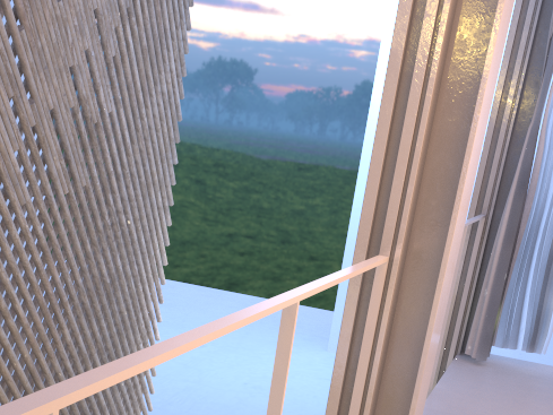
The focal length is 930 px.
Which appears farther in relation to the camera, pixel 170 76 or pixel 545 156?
pixel 170 76

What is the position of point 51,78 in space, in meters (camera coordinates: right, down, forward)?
(-0.86, -0.46, 3.87)

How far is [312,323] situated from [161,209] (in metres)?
6.28

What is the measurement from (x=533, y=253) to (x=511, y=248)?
6.4 inches

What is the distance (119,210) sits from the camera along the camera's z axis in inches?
189

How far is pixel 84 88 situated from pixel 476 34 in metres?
2.74

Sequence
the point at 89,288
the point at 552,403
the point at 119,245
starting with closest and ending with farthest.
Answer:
1. the point at 552,403
2. the point at 89,288
3. the point at 119,245

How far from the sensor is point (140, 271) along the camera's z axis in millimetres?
5257

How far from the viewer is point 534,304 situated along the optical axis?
3.38m

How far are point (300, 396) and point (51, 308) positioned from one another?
4185 millimetres

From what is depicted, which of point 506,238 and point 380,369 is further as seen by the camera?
point 506,238

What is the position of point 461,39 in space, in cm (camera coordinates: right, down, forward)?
(29, -25, 168)

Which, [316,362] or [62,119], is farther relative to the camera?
[316,362]

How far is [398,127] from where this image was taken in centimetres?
166

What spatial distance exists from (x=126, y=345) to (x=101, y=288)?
0.59 metres

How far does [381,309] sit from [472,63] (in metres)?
0.40

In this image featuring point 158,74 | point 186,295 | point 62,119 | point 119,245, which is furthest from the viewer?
point 186,295

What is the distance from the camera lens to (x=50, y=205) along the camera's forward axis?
13.0ft

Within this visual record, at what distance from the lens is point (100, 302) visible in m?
4.80

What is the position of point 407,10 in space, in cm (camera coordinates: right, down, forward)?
(20, -28, 163)

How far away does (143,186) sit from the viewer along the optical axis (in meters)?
5.12

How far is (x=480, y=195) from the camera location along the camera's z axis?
3.45 metres

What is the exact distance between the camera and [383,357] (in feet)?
5.56
